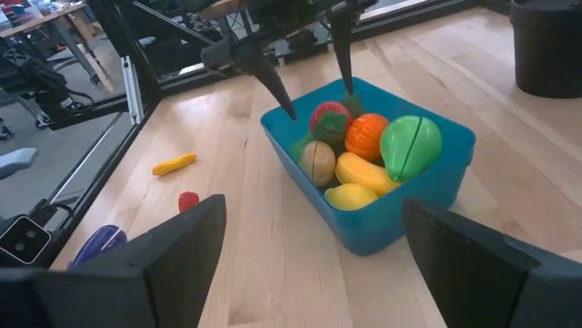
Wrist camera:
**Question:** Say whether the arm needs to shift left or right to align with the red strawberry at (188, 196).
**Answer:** left

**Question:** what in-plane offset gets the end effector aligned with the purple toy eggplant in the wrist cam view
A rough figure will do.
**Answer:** left: 21 cm, down: 13 cm

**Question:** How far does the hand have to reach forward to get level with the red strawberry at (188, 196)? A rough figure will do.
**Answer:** 22 cm

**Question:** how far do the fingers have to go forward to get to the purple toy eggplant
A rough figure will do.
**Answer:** 18 cm

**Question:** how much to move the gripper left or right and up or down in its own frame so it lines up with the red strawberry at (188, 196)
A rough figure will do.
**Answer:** left: 13 cm, down: 10 cm

